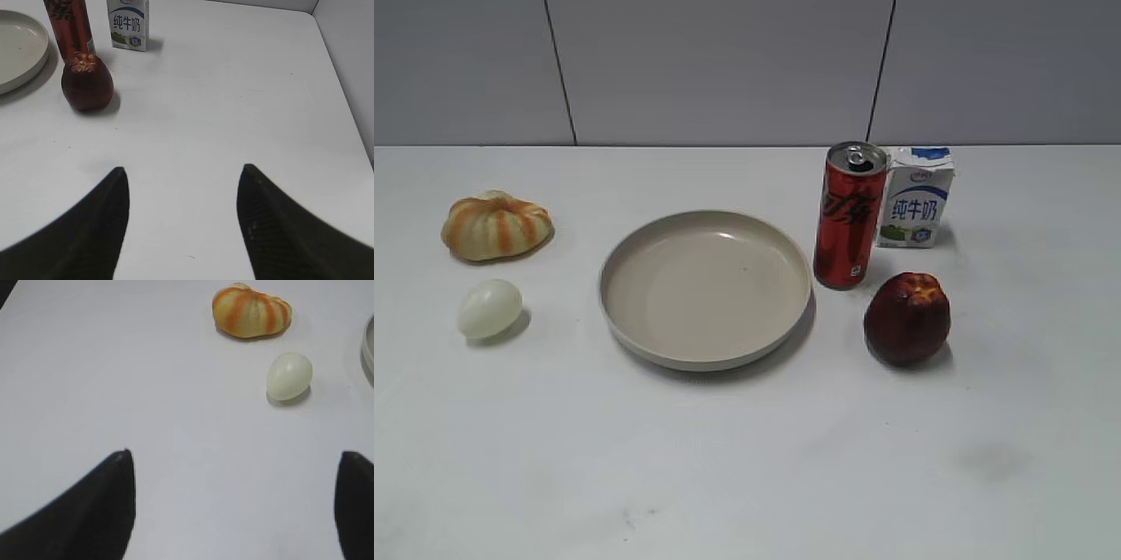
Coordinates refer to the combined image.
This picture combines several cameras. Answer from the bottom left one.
From the image, the width of the egg @ (x=288, y=375) is estimated at 48 mm.
The egg @ (x=288, y=375) has a depth from the camera of 439 mm.
